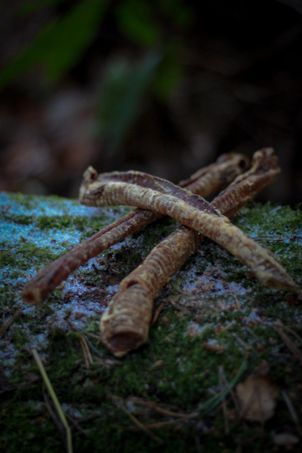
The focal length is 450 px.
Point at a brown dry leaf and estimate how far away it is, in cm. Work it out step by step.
Pixel: (257, 398)
Edge pixels: (255, 374), (259, 421)
Apparent size = sqrt((259 - 255)^2 + (421 - 374)^2) = 47 px
Physical size ≈ 3.0 cm
Depth = focal length * physical size / apparent size = 450 * 3.0 / 47 = 28.7 cm
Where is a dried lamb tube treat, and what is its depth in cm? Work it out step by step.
Pixel: (127, 227)
Edge pixels: (22, 294), (245, 156)
Apparent size = sqrt((245 - 22)^2 + (294 - 156)^2) = 262 px
Physical size ≈ 21.5 cm
Depth = focal length * physical size / apparent size = 450 * 21.5 / 262 = 36.9 cm
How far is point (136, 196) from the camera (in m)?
0.393
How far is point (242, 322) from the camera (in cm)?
32.6
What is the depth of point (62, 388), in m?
0.308
